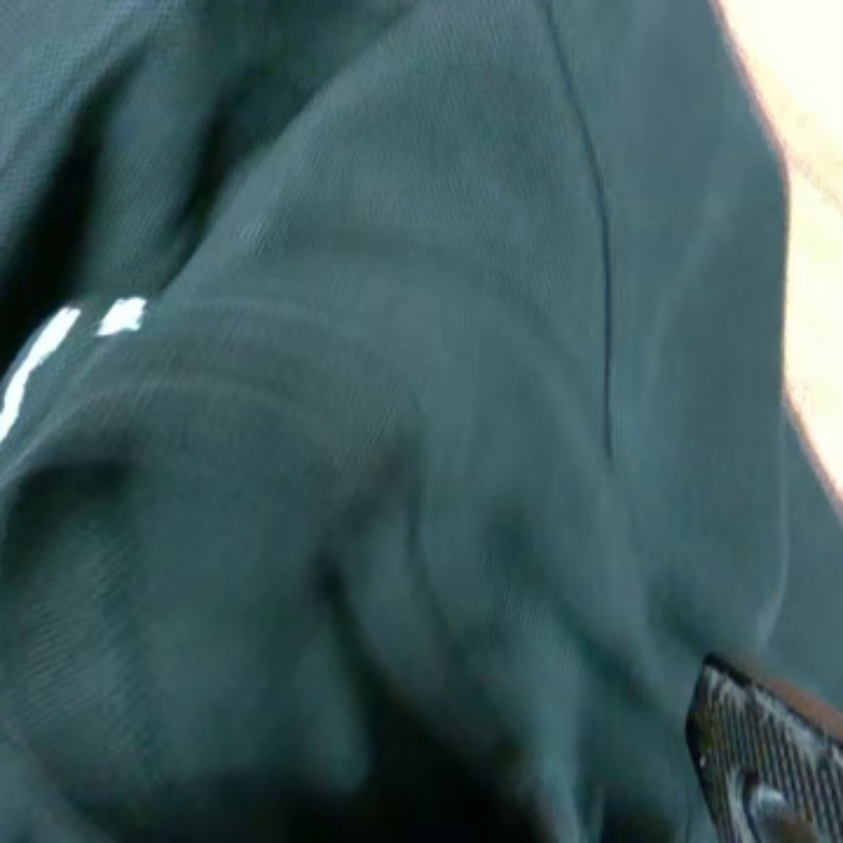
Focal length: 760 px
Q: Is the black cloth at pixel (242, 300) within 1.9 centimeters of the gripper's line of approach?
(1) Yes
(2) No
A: 2
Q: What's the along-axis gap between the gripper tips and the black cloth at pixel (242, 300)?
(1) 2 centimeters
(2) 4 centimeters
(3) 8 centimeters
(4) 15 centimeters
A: 3
